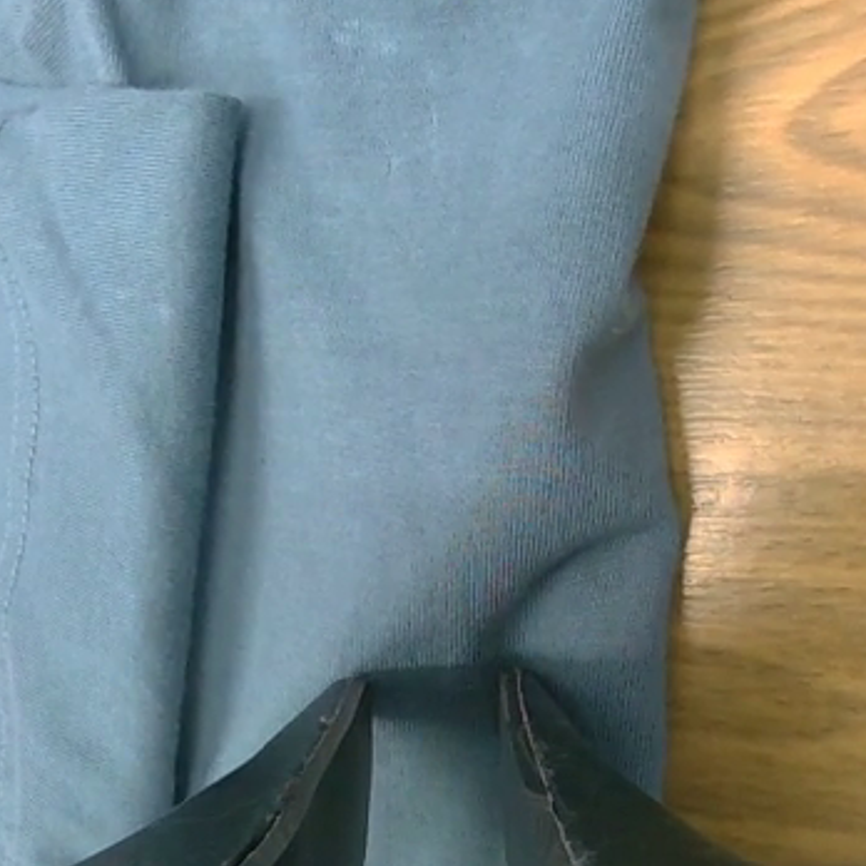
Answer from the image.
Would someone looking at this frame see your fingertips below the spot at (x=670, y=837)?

No.

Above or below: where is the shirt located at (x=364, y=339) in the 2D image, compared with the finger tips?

The shirt located at (x=364, y=339) appears above the finger tips in the 2D image.

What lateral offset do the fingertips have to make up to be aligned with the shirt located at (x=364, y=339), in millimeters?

About 10 millimeters to the left, I think.

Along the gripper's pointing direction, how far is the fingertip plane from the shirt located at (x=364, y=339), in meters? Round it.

0.04 meters or so.

